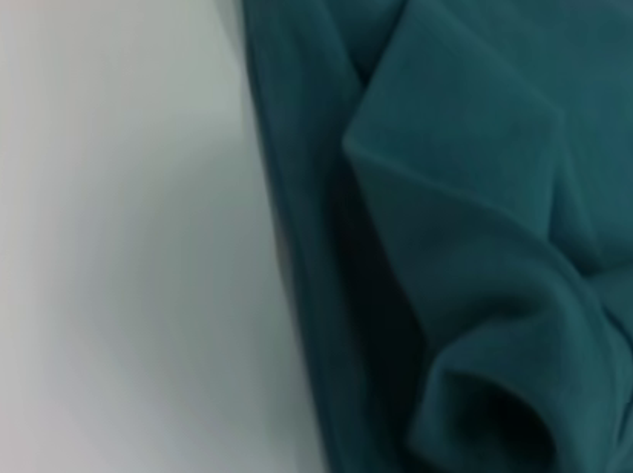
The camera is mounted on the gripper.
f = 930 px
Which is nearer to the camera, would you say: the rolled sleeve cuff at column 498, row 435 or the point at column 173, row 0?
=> the rolled sleeve cuff at column 498, row 435
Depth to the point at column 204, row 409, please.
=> about 19.4 cm
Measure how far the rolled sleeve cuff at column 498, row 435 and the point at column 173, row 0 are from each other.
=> about 13.2 cm
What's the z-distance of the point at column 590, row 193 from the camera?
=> about 29.4 cm
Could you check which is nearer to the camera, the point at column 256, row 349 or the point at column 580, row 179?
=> the point at column 256, row 349
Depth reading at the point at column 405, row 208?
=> about 20.2 cm
